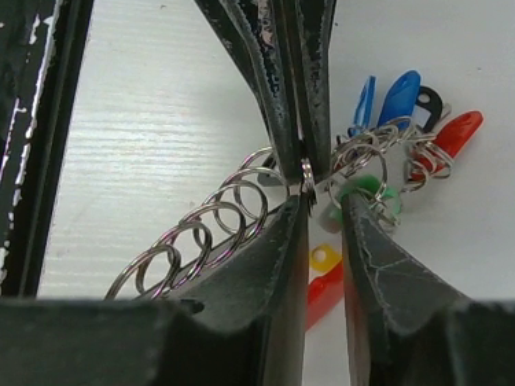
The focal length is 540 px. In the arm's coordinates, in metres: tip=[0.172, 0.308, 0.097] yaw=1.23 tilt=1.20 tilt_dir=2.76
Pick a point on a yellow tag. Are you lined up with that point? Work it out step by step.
Yellow tag: at (324, 257)
Going straight down, the gripper lands at: (303, 242)
Gap right in the picture ≈ 0.010 m
Gap up in the picture ≈ -0.006 m
Picture right, in the arm's axes = (cos(yaw), sin(yaw)) = (cos(1.23), sin(1.23)) = (0.334, 0.942)
Picture up, in the arm's axes = (-sin(yaw), cos(yaw)) = (-0.942, 0.334)
Move = gap right × picture right + gap up × picture up = 0.010 × (0.334, 0.942) + (-0.006) × (-0.942, 0.334) = (0.009, 0.007) m
Target = tip + move = (0.172, 0.308) + (0.009, 0.007) = (0.181, 0.315) m
Length of the move = √(0.009² + 0.007²) = 0.011 m
Lined up (within 0.02 m)? 0.011 < 0.02, so yes
